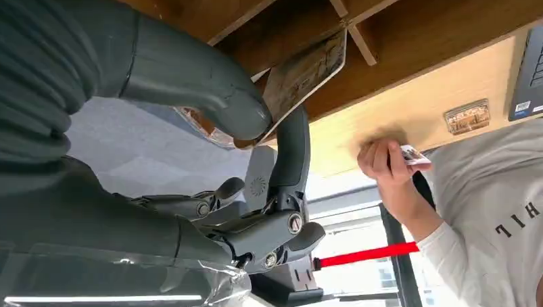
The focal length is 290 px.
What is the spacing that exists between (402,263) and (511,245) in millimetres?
2705

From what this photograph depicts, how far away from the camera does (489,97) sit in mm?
402

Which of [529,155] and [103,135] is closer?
[529,155]

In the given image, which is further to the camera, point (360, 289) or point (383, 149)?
point (360, 289)

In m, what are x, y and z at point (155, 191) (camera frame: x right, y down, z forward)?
(-1.140, 0.371, 2.881)

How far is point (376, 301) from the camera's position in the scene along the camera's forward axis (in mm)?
3217

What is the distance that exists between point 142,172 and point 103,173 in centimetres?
30.5

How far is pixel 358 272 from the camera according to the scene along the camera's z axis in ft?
11.480

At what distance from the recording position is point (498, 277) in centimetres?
66.0

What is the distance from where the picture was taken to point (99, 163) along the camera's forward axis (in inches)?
87.22

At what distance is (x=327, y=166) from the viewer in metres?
0.595

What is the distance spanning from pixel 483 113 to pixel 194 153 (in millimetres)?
1980

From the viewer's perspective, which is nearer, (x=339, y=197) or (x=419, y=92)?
(x=419, y=92)

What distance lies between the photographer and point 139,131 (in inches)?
73.24

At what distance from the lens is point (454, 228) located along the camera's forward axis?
0.751 m

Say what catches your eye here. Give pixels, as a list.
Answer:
- thin printed card [303,76]

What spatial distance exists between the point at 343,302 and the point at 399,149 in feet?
11.591

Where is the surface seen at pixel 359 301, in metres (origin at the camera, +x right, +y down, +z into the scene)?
(1.016, 1.716, 3.339)
